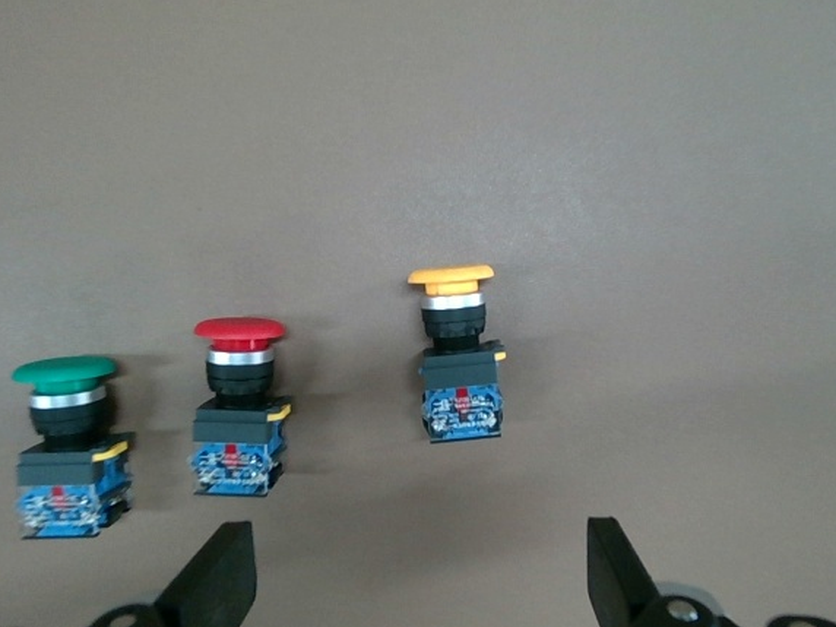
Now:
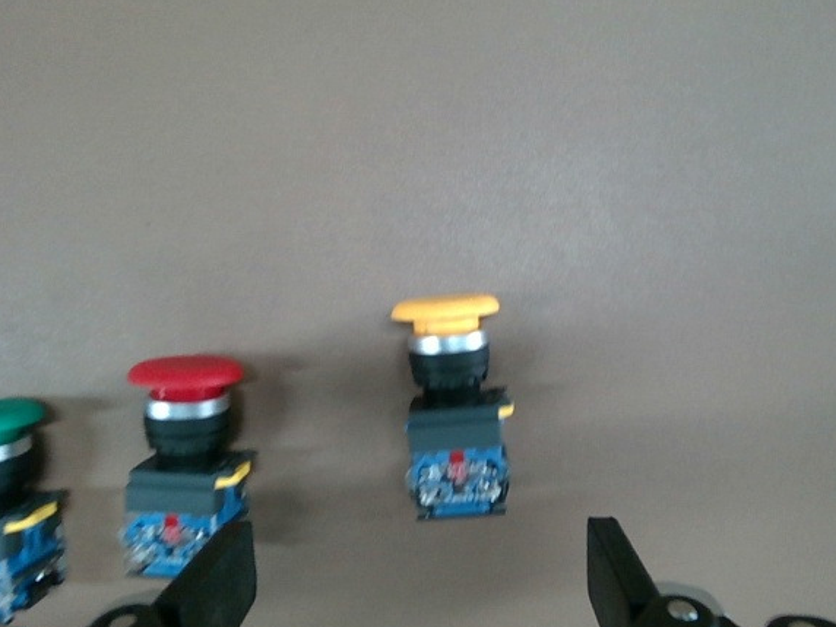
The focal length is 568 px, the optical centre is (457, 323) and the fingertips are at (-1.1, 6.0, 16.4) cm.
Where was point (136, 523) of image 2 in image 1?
[201, 452]
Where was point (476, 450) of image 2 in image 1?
[476, 387]
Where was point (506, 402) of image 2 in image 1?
[500, 349]
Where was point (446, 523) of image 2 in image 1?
[453, 445]
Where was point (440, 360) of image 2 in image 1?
[448, 314]
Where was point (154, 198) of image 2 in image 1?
[204, 186]
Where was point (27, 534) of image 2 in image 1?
[106, 465]
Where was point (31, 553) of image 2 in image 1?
[109, 481]
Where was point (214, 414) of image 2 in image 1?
[263, 362]
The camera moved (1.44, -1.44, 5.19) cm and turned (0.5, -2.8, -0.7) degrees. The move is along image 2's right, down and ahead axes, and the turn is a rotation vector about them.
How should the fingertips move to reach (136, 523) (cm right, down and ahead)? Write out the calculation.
In image 1: (201, 452)
Lens distortion: small
Corrected for the turn = (201, 452) rotated by (-0.5, 2.8, 0.7) degrees = (232, 452)
Parallax in x = 232 − 136 = 96 px
Pixels from centre = 232 − 457 = -225 px
Depth = (focal length × move right − pixels from centre × move ahead) ÷ parallax = (568 × 1.44 − (-225) × 5.19) ÷ 96 = (817.92 − (-1167.75)) ÷ 96 = 1985.67 ÷ 96 = 20.7 cm
Right of the camera ≈ -11.9 cm
Down from the camera ≈ 7.4 cm
From the fingertips = (right, down, depth) − fingertips = (-11.9, 7.4, 20.7) − (-1.1, 6.0, 16.4) = (-10.8, 1.4, 4.3) cm
Between the fingers? no
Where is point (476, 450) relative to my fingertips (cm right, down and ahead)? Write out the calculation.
In image 1: (476, 387)
Lens distortion: small
Corrected for the turn = (476, 387) rotated by (-0.5, 2.8, 0.7) degrees = (503, 393)
Parallax in y = 393 − 450 = -57 px
Pixels from centre = 393 − 323 = 70 px
Depth = (focal length × move down − pixels from centre × move ahead) ÷ parallax = (568 × (-1.44) − 70 × 5.19) ÷ (-57) = (-817.92 − 363.3) ÷ (-57) = -1181.22 ÷ (-57) = 20.7 cm
Right of the camera = (x − centre x) × depth ÷ focal length = (476 − 457) × 20.7 ÷ 568 = 0.7 cm
Down from the camera = (y − centre y) × depth ÷ focal length = (450 − 323) × 20.7 ÷ 568 = 4.6 cm
From the fingertips = (right, down, depth) − fingertips = (0.7, 4.6, 20.7) − (-1.1, 6.0, 16.4) = (1.8, -1.4, 4.3) cm
Between the fingers? no
